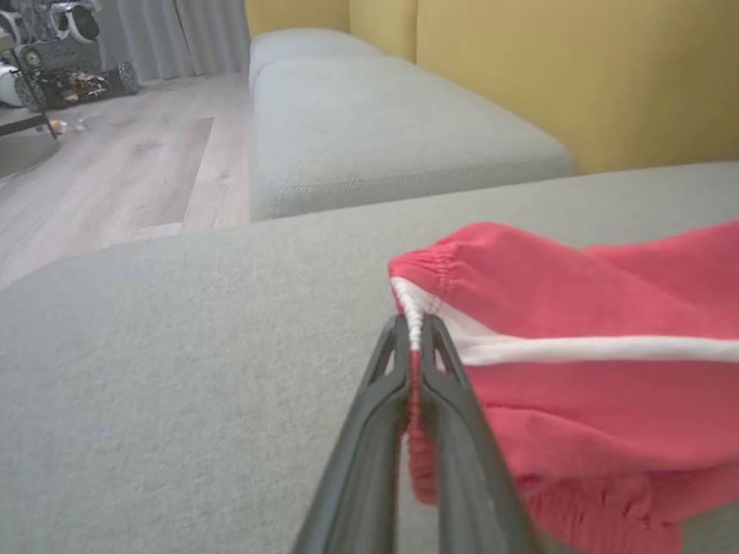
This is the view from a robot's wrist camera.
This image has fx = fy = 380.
What's the z-distance of pixel (222, 359) from the camera? Report lengths in mm.
238 mm

Point to a yellow backrest, then give the depth in mm.
(613, 69), 585 mm

Can the camera see the pale wooden floor right now?
yes

